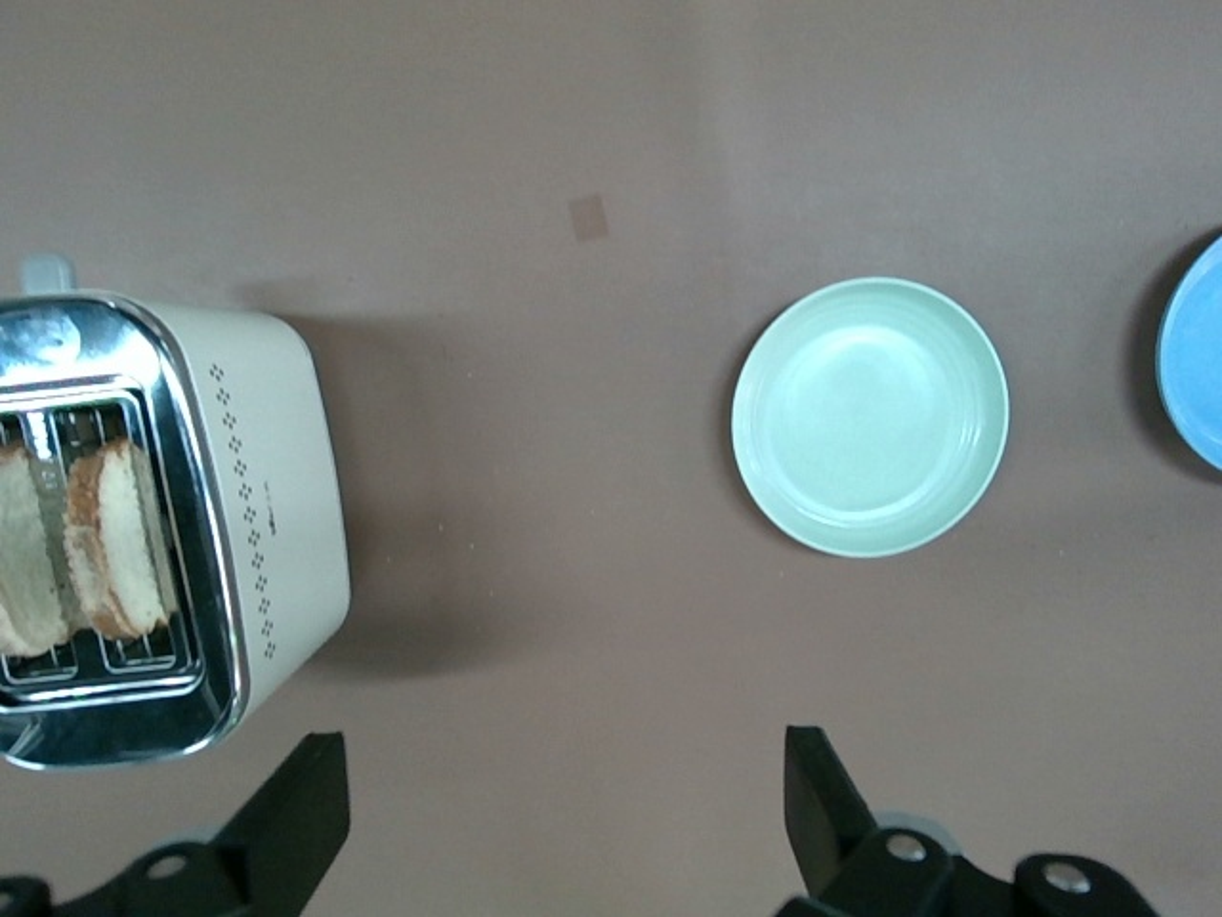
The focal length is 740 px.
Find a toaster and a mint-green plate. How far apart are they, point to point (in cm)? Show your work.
Toaster: at (210, 390), depth ≈ 38.8 cm
Mint-green plate: at (871, 402), depth ≈ 54.2 cm
Difference across the image ≈ 40.1 cm
Depth difference = 54.2 - 38.8 = 15.4 cm
Distance = √(difference across the image² + depth difference²) = √(40.1² + 15.4²) = 43.0 cm
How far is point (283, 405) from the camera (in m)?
0.468
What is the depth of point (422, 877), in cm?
60.6
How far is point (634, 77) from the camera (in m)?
0.515
